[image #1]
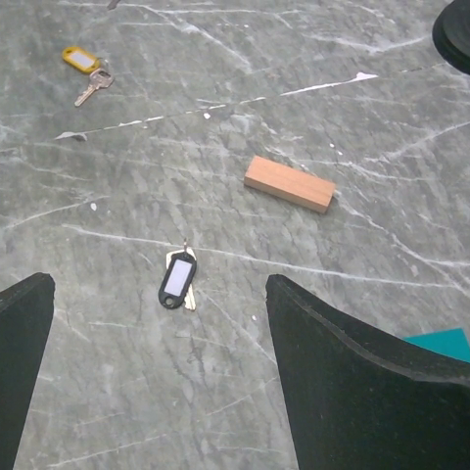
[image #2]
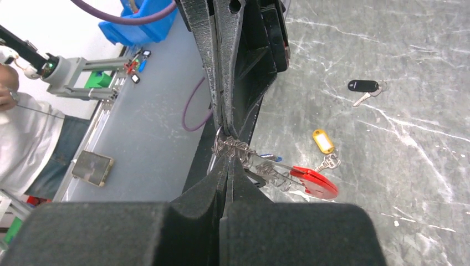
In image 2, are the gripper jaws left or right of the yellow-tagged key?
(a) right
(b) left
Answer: (b) left
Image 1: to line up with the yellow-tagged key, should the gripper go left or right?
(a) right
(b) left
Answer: (b) left
